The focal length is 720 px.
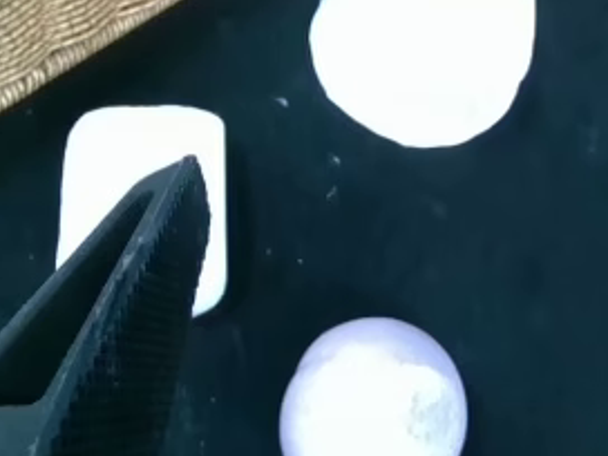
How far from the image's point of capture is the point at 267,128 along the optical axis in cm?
32.6

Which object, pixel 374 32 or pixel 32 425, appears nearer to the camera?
pixel 32 425

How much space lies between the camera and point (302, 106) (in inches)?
13.07

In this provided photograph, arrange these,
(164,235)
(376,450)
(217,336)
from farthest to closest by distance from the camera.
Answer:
(217,336), (376,450), (164,235)

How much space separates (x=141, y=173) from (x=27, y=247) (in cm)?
5.4

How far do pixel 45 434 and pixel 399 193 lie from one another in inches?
10.07

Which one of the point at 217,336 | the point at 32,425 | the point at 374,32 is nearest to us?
the point at 32,425

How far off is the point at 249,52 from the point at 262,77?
0.57 inches

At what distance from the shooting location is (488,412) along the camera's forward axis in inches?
11.37

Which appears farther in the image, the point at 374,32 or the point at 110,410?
the point at 374,32

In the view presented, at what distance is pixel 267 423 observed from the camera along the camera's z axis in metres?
0.281

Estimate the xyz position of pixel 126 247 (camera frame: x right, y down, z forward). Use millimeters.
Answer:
(-23, 2, 102)

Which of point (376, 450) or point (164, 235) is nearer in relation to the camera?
point (164, 235)

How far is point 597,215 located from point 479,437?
4.70 inches

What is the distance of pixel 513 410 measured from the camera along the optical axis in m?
0.290

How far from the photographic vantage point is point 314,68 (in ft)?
1.115

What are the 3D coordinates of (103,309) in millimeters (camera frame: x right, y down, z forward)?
(-23, 10, 91)

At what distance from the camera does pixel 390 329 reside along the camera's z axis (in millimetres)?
260

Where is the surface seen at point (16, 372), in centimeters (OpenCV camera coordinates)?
(-3.1, 1.6, 8.6)

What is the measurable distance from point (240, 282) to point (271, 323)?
0.021 meters

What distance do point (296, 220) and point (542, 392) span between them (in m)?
0.126

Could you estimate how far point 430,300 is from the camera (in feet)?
0.997

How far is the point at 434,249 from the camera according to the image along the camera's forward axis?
31.3cm
